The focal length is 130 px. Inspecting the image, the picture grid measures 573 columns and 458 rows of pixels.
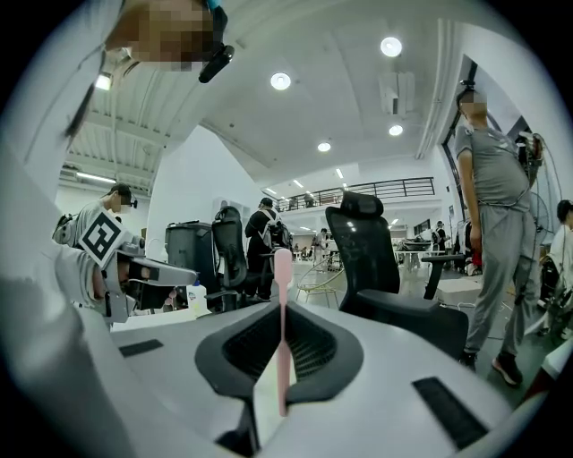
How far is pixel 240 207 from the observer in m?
3.17

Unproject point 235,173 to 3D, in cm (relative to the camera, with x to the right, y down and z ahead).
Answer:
(-130.6, -152.6, 318.5)

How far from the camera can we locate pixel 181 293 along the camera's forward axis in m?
1.17

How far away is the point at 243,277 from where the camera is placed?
112.3 centimetres

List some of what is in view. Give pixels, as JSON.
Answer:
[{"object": "pink toothbrush", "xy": [283, 358]}]

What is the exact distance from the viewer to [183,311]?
464 mm

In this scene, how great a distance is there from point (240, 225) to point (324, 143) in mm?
5212

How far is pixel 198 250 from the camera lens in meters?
1.36

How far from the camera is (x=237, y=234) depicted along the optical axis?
1.12m

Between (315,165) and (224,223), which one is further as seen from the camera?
(315,165)

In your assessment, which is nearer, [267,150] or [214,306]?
[214,306]

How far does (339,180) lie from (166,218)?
7312 mm

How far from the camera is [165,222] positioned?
55.84 inches

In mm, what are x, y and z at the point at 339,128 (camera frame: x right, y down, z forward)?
(2067, -4070, 4311)

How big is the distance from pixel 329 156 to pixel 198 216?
610.5cm

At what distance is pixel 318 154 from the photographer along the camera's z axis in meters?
5.71

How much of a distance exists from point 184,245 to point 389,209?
6.17 meters

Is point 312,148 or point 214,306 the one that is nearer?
point 214,306
